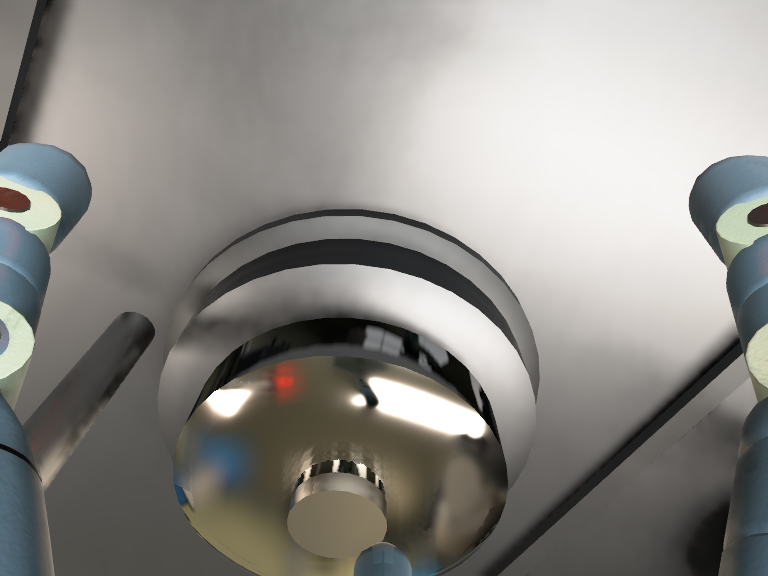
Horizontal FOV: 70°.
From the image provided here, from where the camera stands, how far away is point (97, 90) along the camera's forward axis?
25.5 centimetres

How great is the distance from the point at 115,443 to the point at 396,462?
22.0cm

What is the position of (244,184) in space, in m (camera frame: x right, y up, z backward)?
(-0.070, 0.052, -0.275)

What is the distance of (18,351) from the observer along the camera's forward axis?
69mm

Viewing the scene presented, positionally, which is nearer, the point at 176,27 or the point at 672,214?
the point at 176,27

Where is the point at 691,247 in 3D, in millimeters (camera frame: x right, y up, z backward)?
(162, 21, -287)

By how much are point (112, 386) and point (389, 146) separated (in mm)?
164

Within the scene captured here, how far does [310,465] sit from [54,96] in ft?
0.683

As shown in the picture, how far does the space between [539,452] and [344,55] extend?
267mm

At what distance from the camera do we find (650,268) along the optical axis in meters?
0.293

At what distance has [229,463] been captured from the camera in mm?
239

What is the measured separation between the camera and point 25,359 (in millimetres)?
69

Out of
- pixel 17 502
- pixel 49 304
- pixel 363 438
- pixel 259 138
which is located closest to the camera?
pixel 17 502

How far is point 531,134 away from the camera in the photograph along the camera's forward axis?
26.1 cm

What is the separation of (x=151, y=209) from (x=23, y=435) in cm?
23.9

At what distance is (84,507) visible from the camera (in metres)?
0.387

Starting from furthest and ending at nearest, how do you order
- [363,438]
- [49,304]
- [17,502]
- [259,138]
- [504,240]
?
1. [49,304]
2. [504,240]
3. [259,138]
4. [363,438]
5. [17,502]

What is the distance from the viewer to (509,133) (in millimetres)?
261

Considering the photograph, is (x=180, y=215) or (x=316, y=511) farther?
(x=180, y=215)

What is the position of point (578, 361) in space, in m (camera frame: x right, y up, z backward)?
(0.115, -0.043, -0.322)

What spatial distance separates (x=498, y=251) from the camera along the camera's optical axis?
0.950ft

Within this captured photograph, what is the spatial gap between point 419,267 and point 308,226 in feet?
0.197

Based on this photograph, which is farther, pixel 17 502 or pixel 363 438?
pixel 363 438
